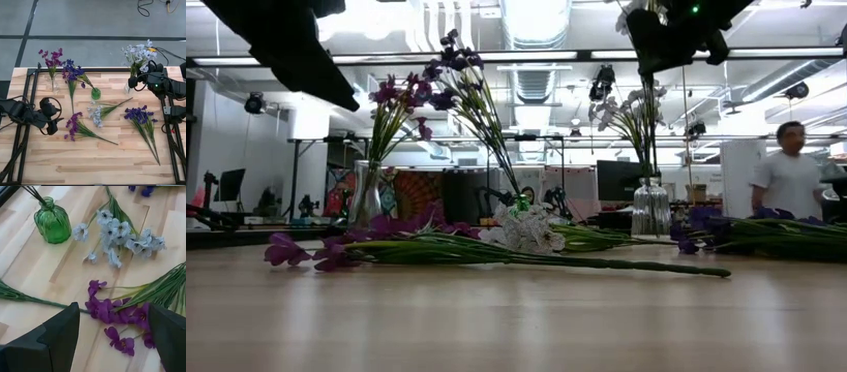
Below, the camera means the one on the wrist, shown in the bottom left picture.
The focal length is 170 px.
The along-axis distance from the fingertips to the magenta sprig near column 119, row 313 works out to 131 millimetres.
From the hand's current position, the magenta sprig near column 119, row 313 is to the right.
